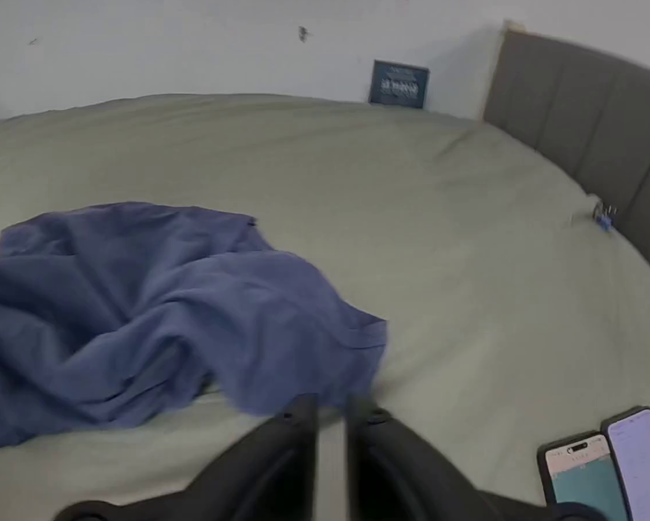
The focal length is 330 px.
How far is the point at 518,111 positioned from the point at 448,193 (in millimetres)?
481

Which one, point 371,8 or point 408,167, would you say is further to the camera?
point 371,8

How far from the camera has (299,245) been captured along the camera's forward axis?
0.334 m

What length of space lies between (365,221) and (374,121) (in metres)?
0.411

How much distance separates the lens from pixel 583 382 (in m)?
0.226

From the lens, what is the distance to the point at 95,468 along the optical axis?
154mm

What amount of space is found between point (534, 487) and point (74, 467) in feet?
1.055

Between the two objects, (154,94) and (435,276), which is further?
(154,94)

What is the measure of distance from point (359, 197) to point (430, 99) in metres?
0.744

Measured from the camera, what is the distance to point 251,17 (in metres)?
0.762

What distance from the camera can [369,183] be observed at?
17.58 inches

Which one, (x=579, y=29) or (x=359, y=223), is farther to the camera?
(x=579, y=29)

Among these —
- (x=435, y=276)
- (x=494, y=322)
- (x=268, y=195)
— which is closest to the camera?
(x=494, y=322)

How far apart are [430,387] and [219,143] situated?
495mm

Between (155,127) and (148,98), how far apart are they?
328mm

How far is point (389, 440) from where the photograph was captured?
76mm

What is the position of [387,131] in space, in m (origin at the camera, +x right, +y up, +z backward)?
(0.127, 0.264, -0.633)

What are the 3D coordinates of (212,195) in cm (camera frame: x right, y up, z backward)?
(-14.2, 8.2, -39.3)

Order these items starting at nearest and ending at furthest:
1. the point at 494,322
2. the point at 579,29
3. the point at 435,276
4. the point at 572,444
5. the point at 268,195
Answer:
the point at 572,444
the point at 494,322
the point at 435,276
the point at 268,195
the point at 579,29

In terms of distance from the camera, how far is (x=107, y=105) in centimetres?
74.7

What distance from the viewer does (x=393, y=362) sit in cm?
24.3

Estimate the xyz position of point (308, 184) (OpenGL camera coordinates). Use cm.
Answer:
(-2.2, 10.2, -43.1)

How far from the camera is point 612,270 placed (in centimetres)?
32.5
